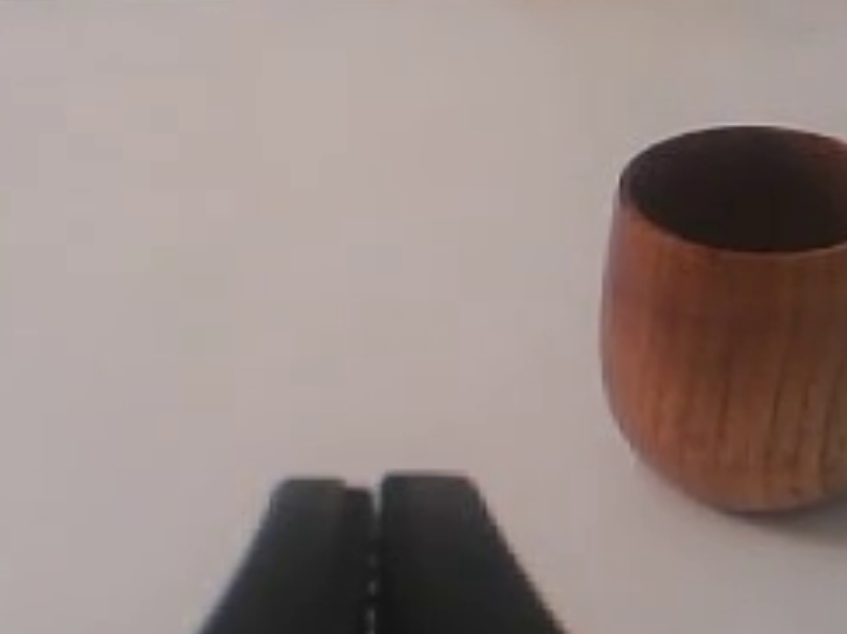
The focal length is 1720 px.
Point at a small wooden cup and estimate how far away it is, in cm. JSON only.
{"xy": [761, 260], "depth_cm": 37.7}
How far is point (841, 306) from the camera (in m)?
0.38
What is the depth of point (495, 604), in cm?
9.7
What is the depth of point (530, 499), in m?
0.42
